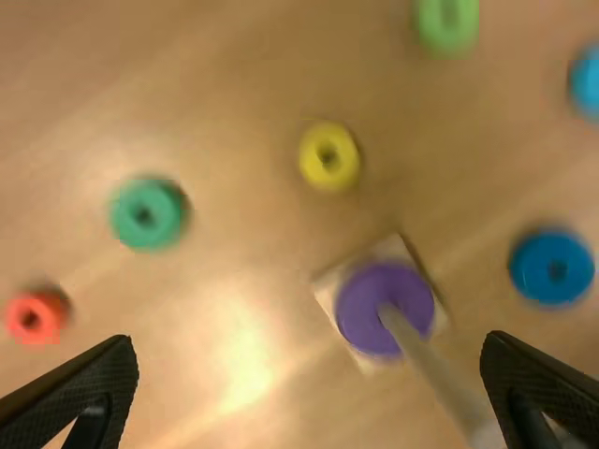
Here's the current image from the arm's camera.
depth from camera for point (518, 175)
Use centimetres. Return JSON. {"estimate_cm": 31.8}
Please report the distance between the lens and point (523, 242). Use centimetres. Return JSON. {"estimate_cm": 31.7}
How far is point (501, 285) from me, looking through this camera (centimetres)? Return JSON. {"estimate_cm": 32.2}
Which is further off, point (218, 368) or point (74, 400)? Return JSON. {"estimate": "point (218, 368)"}
